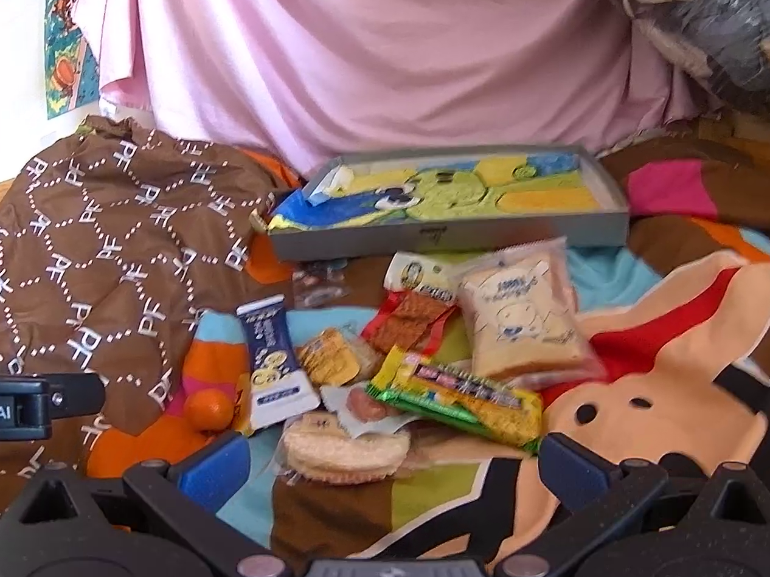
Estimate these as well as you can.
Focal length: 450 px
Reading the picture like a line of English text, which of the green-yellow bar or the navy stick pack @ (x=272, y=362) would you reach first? the navy stick pack
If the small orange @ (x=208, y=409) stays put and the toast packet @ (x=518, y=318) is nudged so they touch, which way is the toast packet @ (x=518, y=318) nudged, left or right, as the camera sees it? left
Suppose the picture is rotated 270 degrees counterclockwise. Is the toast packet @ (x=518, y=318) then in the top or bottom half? bottom
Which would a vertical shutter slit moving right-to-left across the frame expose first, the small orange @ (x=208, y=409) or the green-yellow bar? the green-yellow bar
